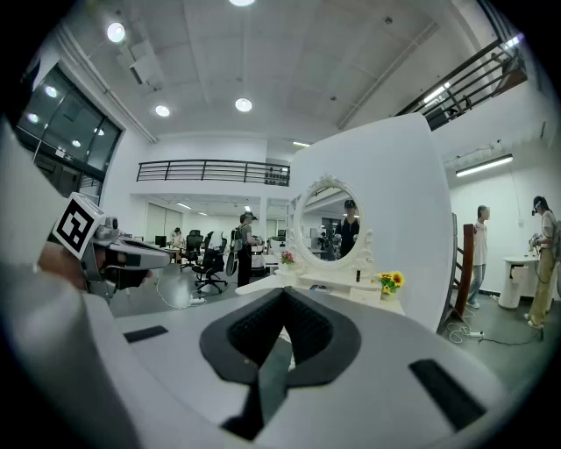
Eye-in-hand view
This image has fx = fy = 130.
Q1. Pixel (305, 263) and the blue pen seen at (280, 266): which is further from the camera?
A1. not visible

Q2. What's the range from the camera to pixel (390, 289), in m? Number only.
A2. 0.57

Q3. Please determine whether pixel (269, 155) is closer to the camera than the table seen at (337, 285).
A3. no

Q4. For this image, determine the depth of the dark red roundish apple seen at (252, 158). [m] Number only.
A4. not found

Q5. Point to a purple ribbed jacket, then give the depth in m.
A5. not visible

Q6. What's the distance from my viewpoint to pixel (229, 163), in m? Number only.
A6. 4.15

